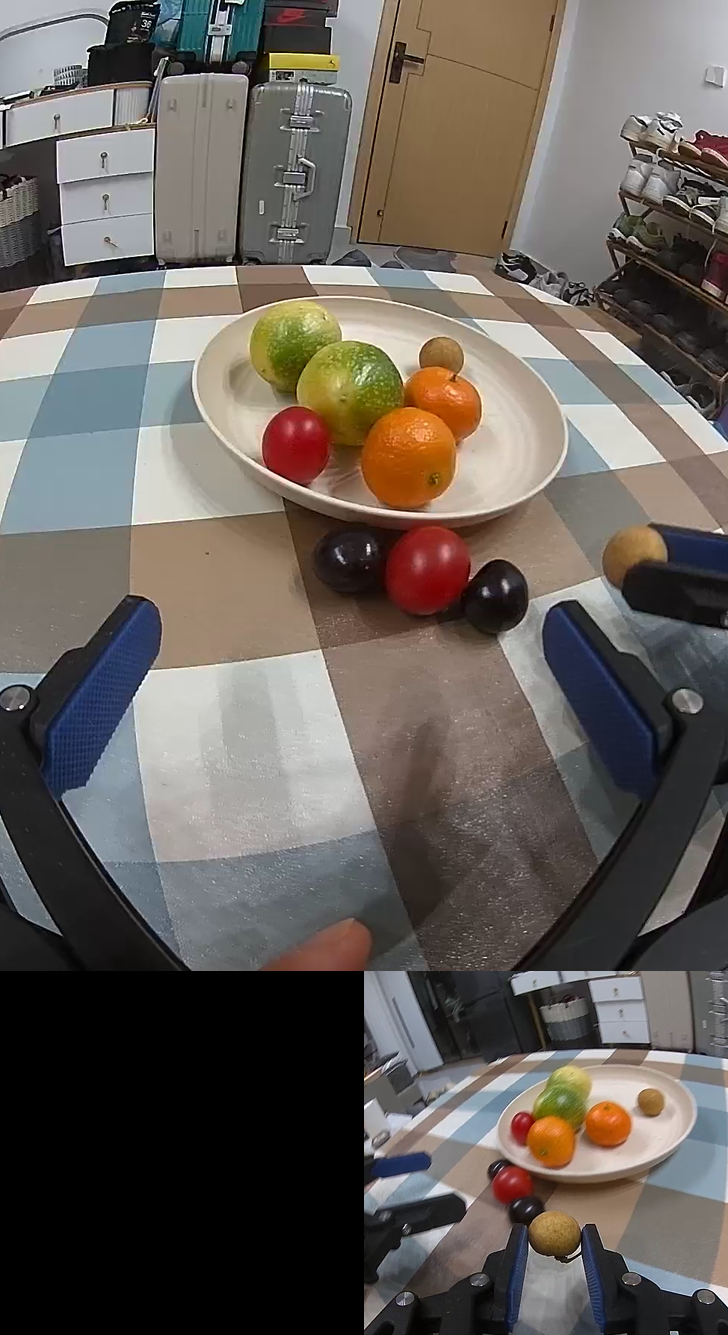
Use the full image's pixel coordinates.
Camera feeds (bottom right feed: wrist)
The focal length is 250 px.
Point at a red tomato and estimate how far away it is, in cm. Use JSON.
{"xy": [512, 1183], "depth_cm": 20.6}
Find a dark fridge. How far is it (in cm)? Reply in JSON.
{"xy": [481, 986], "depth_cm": 204.9}
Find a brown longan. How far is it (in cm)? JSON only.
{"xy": [650, 1102], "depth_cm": 25.4}
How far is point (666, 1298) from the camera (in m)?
0.072
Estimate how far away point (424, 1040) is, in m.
3.116
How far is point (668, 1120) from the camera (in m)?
0.252
